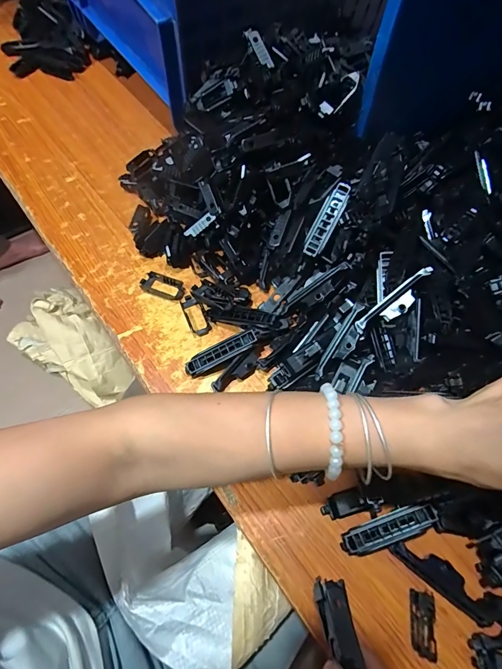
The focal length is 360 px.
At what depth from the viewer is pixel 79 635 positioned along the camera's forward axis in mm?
296

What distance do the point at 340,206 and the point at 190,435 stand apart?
0.839 ft

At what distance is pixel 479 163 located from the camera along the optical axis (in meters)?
0.40

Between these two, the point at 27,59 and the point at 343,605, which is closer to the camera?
the point at 343,605

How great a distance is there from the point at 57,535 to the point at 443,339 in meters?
0.43

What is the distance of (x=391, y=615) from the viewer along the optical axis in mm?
275

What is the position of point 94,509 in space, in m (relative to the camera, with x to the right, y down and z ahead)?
(-0.094, 0.105, 0.217)

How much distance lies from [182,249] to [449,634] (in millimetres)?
415

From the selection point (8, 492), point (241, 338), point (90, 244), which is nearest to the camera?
point (8, 492)

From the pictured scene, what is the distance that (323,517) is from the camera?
0.31 metres

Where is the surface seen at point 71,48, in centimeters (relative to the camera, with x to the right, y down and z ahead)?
(-29.2, -46.8, 59.0)

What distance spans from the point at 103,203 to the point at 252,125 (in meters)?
0.23

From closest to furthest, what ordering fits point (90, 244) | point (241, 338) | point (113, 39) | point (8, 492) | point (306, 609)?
point (8, 492) → point (306, 609) → point (241, 338) → point (90, 244) → point (113, 39)

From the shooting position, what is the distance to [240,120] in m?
0.36

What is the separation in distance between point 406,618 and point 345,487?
0.325ft

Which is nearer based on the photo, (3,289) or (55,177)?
(55,177)

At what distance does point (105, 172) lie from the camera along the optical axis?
0.49 m

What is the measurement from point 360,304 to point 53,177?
1.428ft

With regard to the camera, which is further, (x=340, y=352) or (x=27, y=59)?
(x=27, y=59)

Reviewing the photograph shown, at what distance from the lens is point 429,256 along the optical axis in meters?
0.34

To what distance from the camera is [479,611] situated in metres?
0.27

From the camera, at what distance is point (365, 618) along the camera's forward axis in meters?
0.27

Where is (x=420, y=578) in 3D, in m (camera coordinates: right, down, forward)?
(0.134, 0.193, 0.285)
